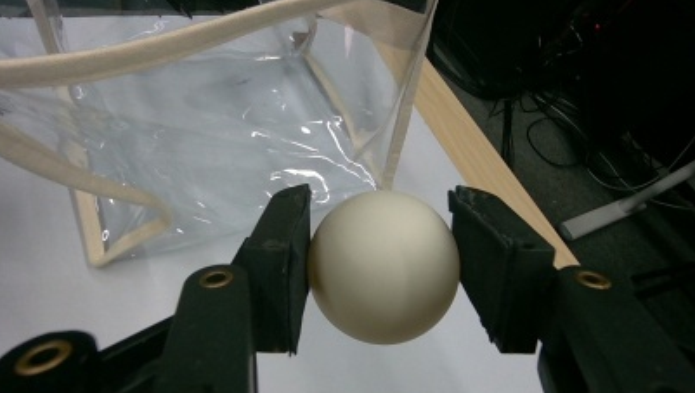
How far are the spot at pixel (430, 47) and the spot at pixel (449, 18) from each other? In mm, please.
~201 mm

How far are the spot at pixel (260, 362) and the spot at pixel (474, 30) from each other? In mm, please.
~1559 mm

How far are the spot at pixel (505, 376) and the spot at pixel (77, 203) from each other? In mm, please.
~354 mm

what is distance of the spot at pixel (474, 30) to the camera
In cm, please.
~148.5 cm

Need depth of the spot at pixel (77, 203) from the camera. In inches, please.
~11.0 in

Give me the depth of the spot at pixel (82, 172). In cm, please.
~17.0 cm

